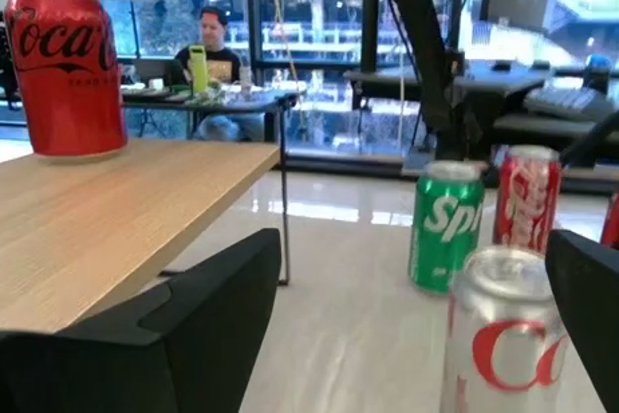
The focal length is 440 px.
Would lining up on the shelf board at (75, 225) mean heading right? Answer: Nope
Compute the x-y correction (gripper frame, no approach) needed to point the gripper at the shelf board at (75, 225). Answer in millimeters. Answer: Left by 153mm, down by 41mm
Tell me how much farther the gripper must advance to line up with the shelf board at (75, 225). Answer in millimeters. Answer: 96mm
